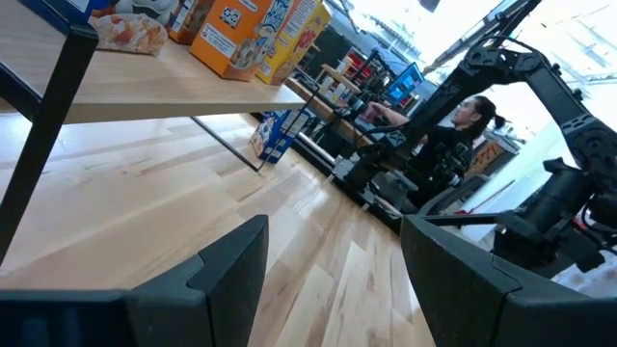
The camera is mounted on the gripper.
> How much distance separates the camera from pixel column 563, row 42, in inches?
around 128.8 in
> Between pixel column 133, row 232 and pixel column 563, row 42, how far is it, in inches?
around 172.2 in
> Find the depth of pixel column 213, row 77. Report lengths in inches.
around 11.2 in
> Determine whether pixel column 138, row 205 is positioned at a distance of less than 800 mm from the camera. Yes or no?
yes
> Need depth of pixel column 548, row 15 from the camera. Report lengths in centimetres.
around 327.1 cm
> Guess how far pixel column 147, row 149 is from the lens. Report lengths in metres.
around 0.398 m
